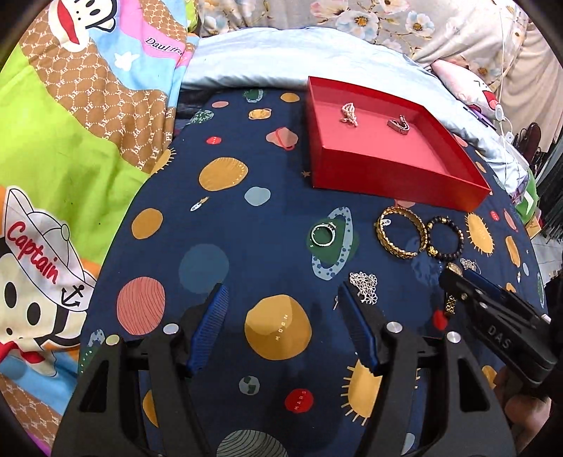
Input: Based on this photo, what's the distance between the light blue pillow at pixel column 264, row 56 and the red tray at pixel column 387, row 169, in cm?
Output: 44.8
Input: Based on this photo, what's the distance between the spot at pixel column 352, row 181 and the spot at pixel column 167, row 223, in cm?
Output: 17.9
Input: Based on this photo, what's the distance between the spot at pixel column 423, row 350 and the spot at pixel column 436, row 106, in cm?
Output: 60.8
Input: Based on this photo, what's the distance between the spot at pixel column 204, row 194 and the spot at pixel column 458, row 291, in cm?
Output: 24.8
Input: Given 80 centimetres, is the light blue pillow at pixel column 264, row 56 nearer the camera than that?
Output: yes
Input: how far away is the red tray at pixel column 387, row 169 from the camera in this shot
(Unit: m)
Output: 0.181
